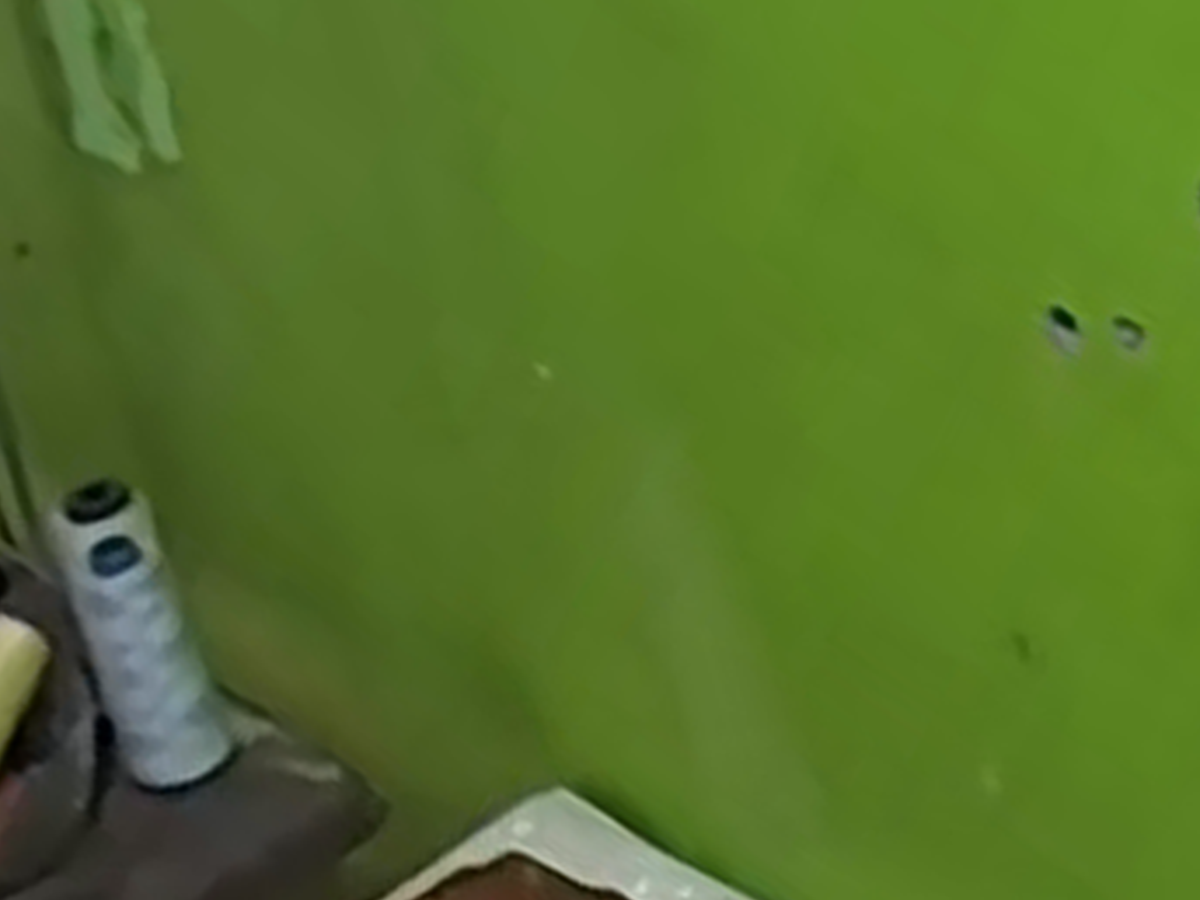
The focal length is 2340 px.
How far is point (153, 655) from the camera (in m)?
0.994
